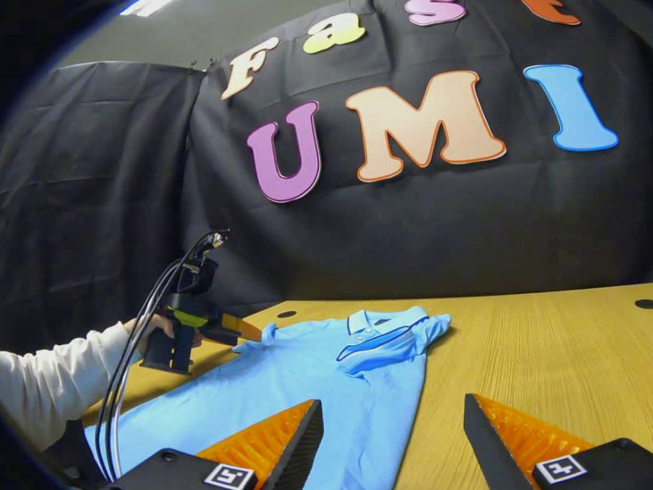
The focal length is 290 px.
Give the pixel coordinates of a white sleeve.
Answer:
(43, 377)

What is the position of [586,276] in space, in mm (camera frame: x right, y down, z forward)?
(559, 60, 426)

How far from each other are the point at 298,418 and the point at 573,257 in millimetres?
637

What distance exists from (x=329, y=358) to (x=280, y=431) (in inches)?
13.06

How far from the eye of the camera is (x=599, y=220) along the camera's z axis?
15.45 inches

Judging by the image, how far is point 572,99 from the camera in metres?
0.378

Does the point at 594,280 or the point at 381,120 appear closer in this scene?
the point at 594,280

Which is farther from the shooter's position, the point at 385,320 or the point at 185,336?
the point at 385,320

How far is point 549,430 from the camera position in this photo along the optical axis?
0.206 ft

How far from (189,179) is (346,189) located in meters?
0.668

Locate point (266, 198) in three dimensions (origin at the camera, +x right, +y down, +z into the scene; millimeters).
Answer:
(-186, -160, 851)

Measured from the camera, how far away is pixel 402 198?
0.648 meters

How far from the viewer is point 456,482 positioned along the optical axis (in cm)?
12.0

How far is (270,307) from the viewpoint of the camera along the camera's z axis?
94.1 cm

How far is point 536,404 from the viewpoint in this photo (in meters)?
0.174

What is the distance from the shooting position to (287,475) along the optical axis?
0.068 metres

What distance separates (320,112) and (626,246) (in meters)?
0.863

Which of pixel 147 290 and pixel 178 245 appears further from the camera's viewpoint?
pixel 178 245
